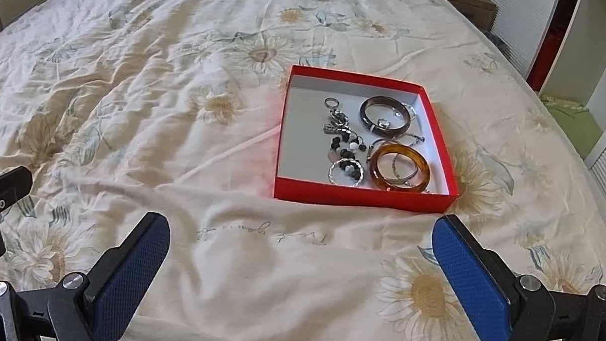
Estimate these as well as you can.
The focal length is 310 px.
**Question:** is the box at (303,154) thinner than 30cm across
**Answer:** yes

**Question:** Measure the floral bedspread at (139,91) to the box at (303,154), straight line. In centimetres, please. Tell me briefly.
**Answer:** The distance is about 29.1cm.

**Question:** Find the distance between the floral bedspread at (139,91) and the camera. In centimetres, please. Tell me briefly.
**Answer:** Its depth is about 45.1cm.

